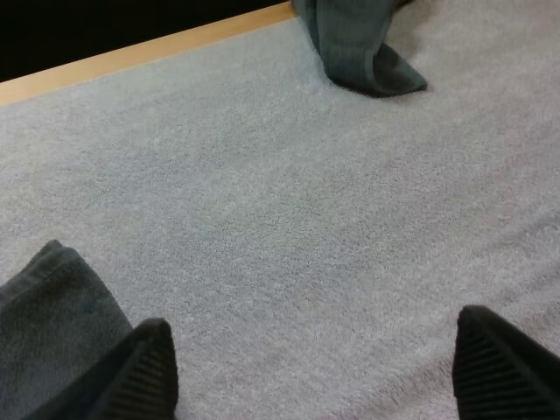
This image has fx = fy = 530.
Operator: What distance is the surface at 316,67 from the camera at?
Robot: 61.9 cm.
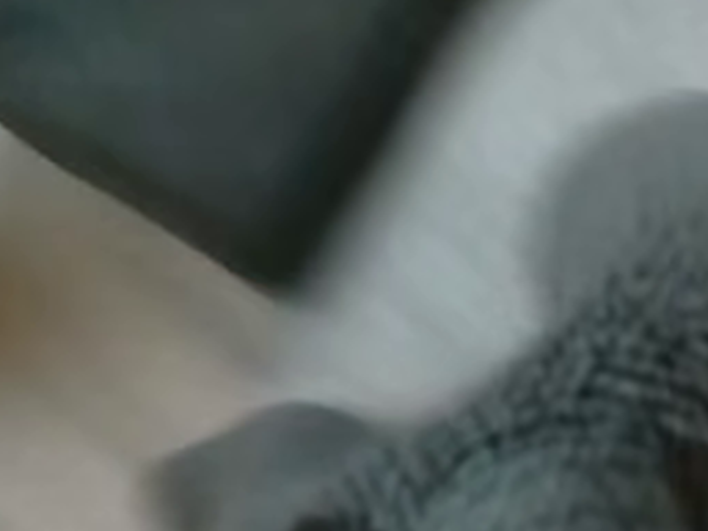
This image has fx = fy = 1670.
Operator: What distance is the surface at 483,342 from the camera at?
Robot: 42.3 cm.
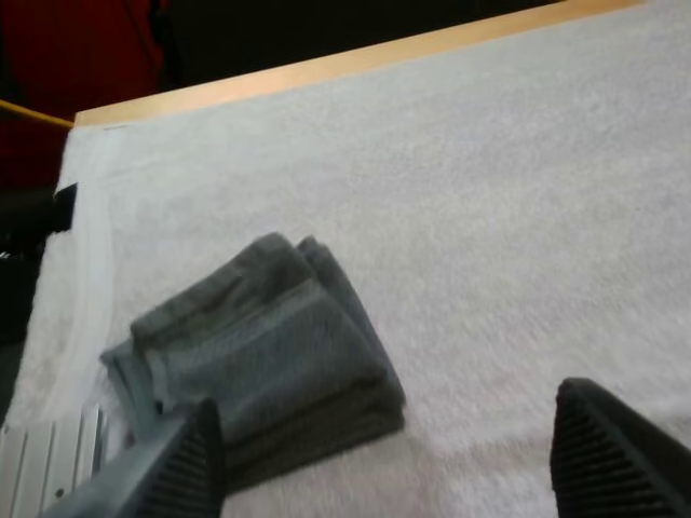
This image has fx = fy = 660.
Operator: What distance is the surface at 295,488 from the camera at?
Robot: 40.4 cm.
